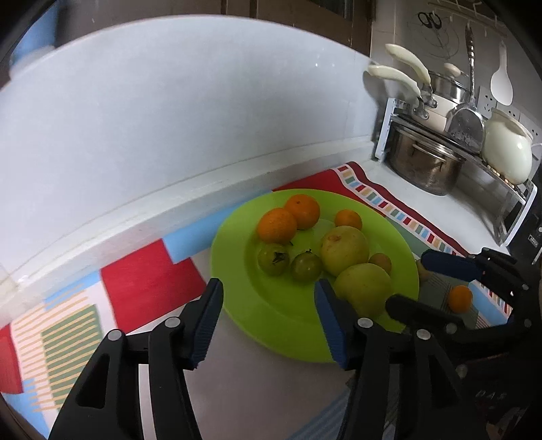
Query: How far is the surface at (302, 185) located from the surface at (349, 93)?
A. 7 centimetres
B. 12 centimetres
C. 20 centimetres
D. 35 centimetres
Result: C
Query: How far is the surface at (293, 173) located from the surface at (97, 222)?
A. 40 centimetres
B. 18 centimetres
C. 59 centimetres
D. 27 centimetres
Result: D
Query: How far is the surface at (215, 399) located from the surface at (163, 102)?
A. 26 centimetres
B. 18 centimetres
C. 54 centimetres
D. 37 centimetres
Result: A
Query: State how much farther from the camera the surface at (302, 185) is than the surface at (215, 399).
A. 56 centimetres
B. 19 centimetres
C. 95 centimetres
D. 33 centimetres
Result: B
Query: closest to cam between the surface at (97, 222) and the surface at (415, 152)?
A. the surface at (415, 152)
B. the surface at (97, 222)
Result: B
